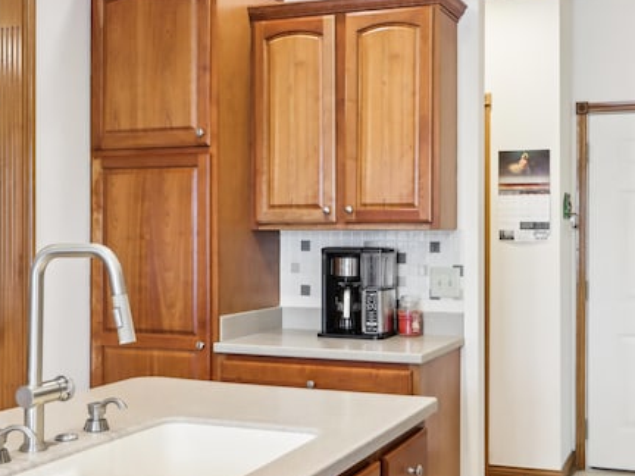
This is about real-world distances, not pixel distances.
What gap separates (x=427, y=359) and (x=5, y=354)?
1.59 metres

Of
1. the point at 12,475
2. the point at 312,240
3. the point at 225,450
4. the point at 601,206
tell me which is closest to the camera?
the point at 12,475

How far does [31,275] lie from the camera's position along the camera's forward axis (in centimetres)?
166

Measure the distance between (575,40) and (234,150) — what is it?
2357 millimetres

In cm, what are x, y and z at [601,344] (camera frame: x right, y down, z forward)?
(160, 60, 505)

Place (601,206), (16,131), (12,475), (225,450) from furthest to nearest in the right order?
(601,206)
(16,131)
(225,450)
(12,475)

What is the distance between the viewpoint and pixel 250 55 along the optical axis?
3.86 meters

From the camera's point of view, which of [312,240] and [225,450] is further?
[312,240]

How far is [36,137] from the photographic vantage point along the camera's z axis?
355 centimetres

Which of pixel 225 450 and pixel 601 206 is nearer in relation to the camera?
pixel 225 450

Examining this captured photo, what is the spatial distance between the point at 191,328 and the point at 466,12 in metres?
1.74

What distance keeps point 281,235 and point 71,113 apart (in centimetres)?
107

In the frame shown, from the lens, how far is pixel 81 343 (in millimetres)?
3808

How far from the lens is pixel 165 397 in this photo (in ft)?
7.44

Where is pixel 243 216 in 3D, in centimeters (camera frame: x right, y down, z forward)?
(-31, -9, 381)

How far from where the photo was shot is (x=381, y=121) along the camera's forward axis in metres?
3.65

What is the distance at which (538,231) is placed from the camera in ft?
15.4

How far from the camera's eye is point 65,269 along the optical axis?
3717 mm

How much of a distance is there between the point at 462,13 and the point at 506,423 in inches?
86.3

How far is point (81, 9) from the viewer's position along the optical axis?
3800 mm

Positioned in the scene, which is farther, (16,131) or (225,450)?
(16,131)

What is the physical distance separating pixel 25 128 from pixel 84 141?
1.13ft

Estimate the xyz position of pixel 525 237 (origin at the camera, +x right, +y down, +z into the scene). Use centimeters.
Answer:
(109, 0, 473)
